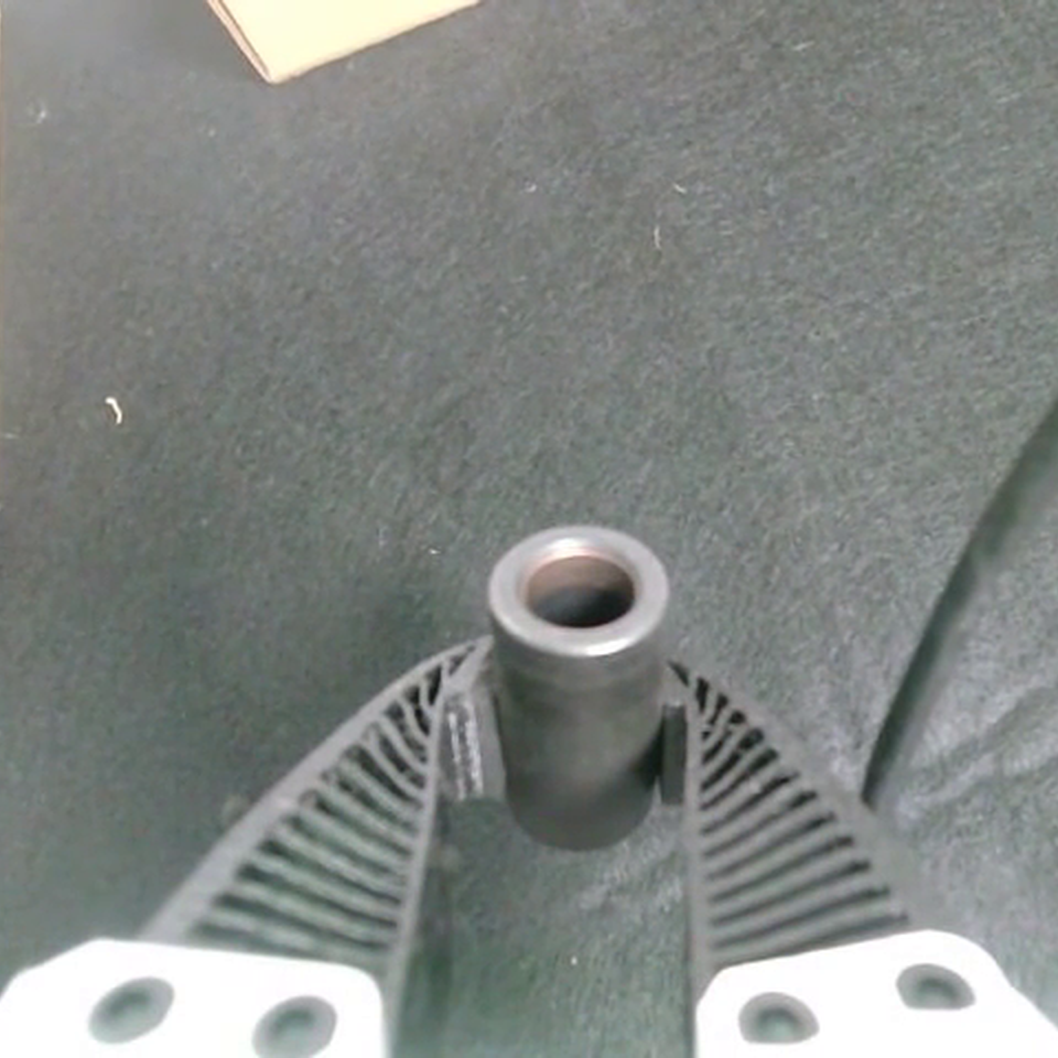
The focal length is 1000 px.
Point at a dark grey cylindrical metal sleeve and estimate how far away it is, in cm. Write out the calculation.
Position in the image: (580, 589)
Endpoints: (494, 687), (662, 687)
Span in pixels = 662 - 494 = 168 px
Real span ≈ 1.9 cm
Distance from the camera = focal length * real span / span in pixels = 1000 * 1.9 / 168 = 11.3 cm
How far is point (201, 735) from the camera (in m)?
0.185
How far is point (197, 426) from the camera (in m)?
0.206
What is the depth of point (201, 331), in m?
0.213
